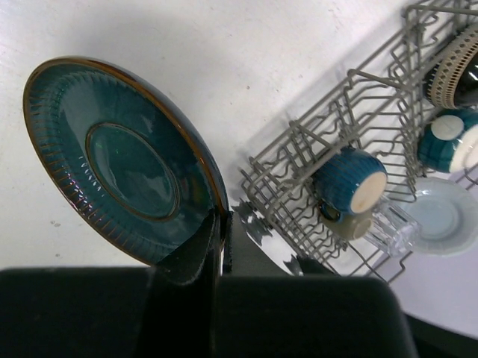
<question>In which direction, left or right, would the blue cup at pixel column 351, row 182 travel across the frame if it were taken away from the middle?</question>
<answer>right</answer>
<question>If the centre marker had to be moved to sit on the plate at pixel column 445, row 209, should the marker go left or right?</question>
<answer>right</answer>
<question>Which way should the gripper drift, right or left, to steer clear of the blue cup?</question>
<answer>left</answer>
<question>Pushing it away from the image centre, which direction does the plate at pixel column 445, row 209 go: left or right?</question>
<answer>right</answer>
